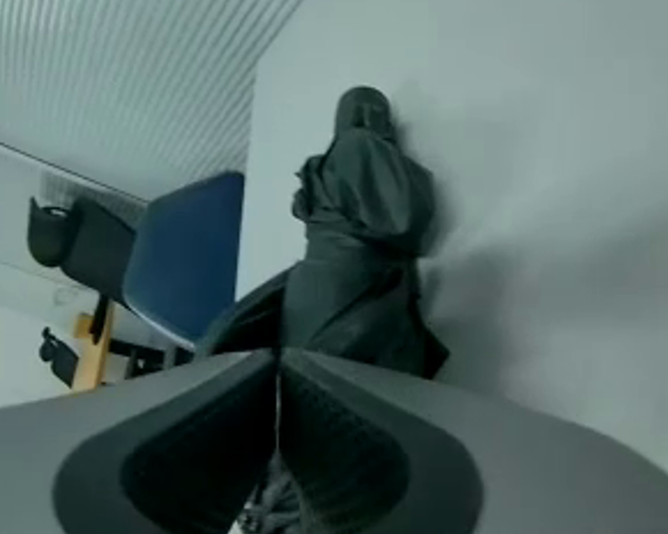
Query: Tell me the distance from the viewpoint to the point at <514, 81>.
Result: 196mm
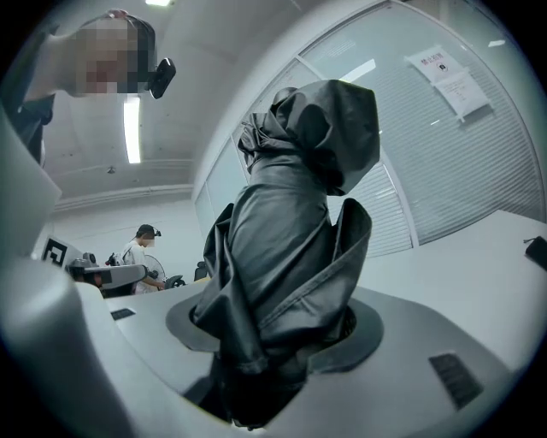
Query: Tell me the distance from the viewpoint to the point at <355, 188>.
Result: 634mm
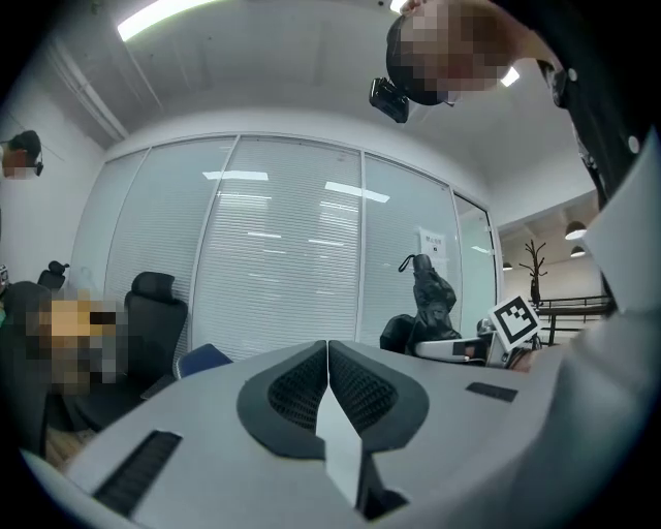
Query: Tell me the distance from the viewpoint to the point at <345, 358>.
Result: 87mm
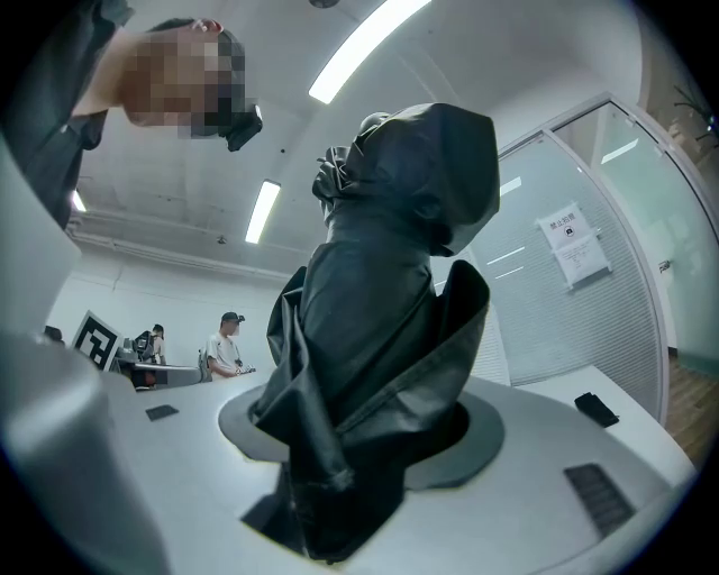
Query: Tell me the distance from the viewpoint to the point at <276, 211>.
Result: 2670mm
